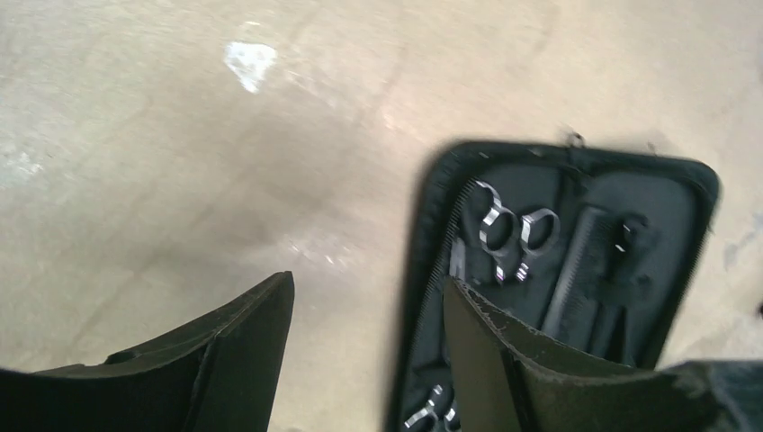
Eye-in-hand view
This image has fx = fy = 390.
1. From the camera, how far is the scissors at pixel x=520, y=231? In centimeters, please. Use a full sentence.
The distance between the camera and the scissors at pixel x=520, y=231 comes out to 21.1 centimeters.
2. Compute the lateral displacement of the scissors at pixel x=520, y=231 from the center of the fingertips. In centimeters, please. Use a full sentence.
Seen from the wrist camera, the scissors at pixel x=520, y=231 are offset from the fingertips by 8.1 centimeters right.
